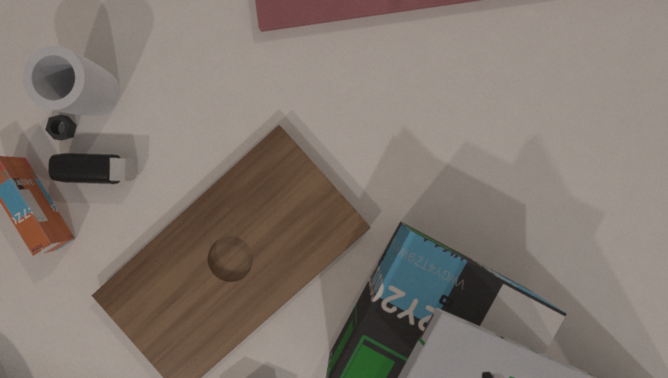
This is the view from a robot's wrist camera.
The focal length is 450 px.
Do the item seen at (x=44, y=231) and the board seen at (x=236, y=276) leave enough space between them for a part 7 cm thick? Nope.
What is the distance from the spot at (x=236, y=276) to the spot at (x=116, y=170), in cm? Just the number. 9
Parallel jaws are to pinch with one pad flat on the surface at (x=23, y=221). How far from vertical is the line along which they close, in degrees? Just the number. 0
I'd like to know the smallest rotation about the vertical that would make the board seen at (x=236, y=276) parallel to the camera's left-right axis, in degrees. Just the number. 42
